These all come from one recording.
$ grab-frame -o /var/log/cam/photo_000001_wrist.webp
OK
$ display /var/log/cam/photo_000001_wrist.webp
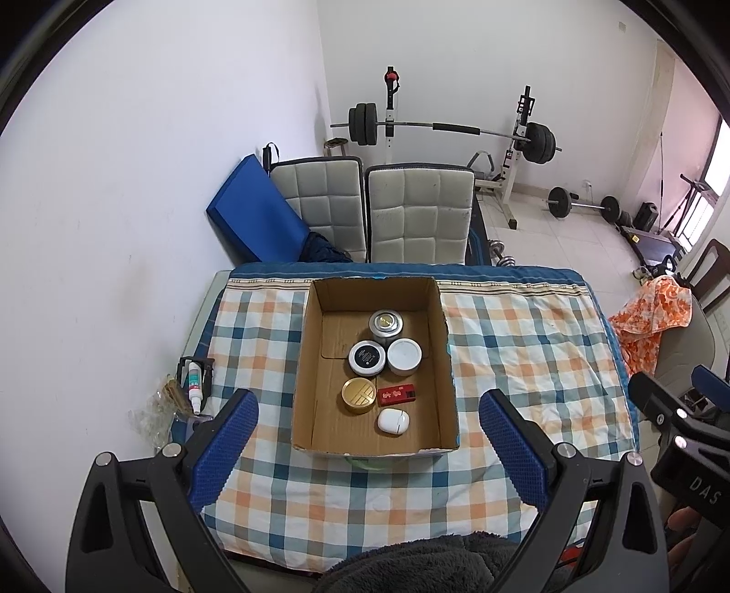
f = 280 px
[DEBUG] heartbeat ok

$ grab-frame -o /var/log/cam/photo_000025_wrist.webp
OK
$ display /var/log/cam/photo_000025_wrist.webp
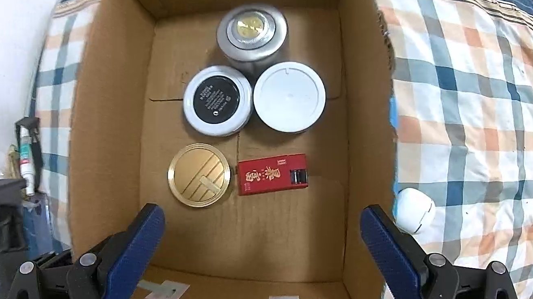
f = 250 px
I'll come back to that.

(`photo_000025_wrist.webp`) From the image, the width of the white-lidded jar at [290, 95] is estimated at 0.07 m.
